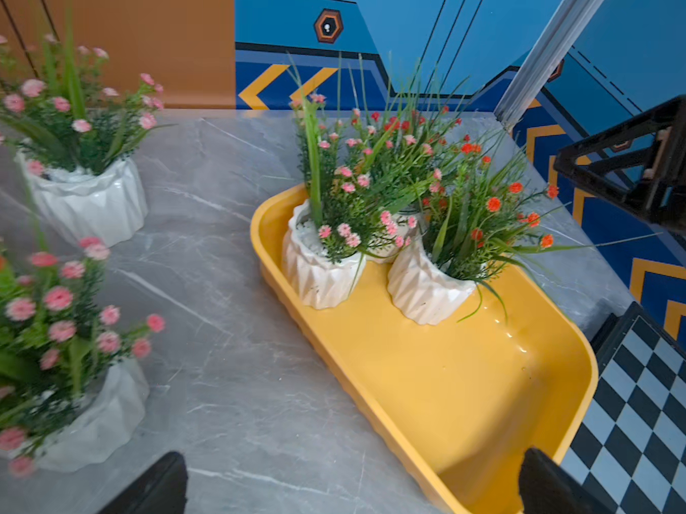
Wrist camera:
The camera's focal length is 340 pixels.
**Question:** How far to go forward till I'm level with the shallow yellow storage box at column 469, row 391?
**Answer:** 22.9 cm

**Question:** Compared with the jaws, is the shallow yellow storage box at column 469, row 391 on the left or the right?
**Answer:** right

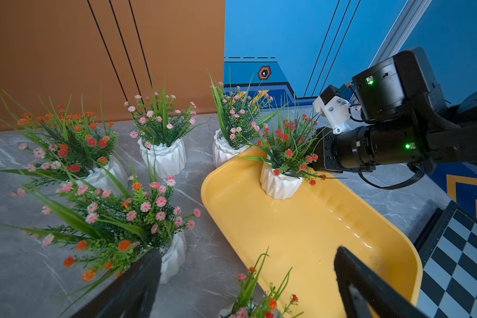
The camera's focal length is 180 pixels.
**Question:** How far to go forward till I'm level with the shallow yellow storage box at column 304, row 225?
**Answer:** 21.4 cm

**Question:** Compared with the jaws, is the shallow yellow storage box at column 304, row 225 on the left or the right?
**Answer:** right

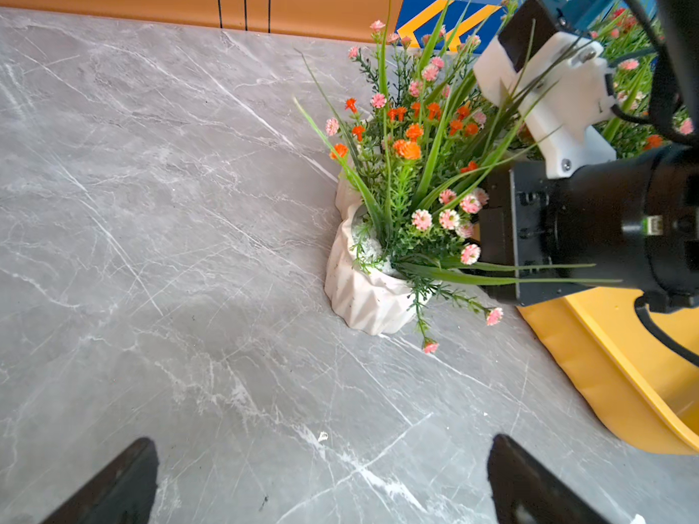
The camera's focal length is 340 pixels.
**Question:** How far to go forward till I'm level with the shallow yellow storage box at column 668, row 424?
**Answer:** 9.2 cm

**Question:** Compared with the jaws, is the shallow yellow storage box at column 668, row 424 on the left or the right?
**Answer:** right

